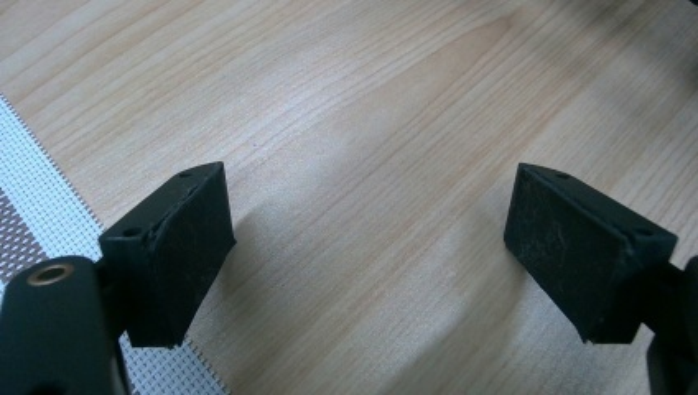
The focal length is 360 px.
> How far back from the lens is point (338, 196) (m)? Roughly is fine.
0.10 meters
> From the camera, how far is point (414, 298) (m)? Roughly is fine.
0.09 meters
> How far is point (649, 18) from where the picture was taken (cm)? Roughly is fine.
14 centimeters
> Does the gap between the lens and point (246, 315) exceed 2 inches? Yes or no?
yes
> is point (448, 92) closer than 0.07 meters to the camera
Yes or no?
no
